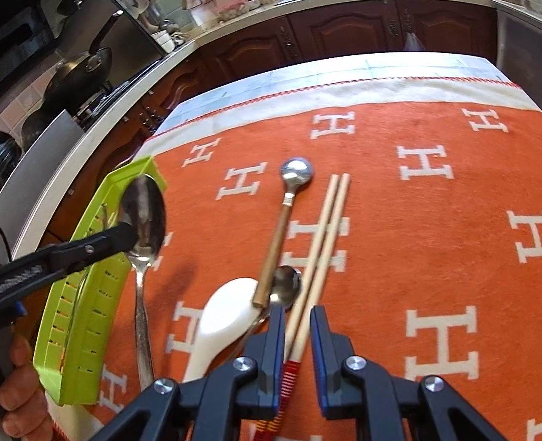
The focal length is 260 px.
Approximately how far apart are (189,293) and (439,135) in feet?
0.884

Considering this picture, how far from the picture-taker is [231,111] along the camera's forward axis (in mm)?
378

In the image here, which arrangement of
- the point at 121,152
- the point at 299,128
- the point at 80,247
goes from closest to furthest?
the point at 80,247
the point at 299,128
the point at 121,152

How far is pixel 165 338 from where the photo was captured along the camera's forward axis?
0.183 m

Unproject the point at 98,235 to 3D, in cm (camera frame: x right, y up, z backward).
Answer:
(-11.8, -0.7, -14.7)

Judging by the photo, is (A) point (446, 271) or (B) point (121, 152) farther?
(B) point (121, 152)

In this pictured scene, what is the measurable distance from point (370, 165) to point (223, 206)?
14.0 centimetres

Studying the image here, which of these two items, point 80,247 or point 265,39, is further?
point 265,39

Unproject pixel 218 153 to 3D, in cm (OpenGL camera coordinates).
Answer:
(-6.6, 8.4, -31.0)

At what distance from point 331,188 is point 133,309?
0.705 ft

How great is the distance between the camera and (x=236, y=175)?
0.878 ft

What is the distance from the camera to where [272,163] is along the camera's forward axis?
258mm

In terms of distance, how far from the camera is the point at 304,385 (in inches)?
5.03

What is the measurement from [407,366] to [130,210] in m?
0.205

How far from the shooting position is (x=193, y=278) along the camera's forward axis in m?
0.209

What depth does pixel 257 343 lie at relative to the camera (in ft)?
0.304

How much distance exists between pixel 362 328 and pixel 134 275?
228 mm

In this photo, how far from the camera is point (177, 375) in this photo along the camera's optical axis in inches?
6.32

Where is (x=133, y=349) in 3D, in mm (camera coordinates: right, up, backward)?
(-129, -112, -189)

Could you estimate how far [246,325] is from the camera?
15.9 cm

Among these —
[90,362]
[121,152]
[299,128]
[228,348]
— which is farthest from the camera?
[121,152]

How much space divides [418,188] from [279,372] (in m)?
0.169

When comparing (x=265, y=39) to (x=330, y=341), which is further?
(x=265, y=39)
